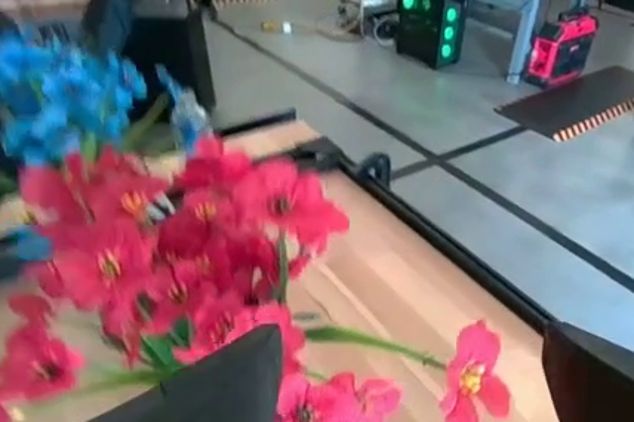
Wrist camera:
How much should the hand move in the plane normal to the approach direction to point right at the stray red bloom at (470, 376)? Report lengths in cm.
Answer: right 2.0 / down 2.9
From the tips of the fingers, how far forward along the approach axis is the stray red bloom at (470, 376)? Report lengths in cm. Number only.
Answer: 3.1
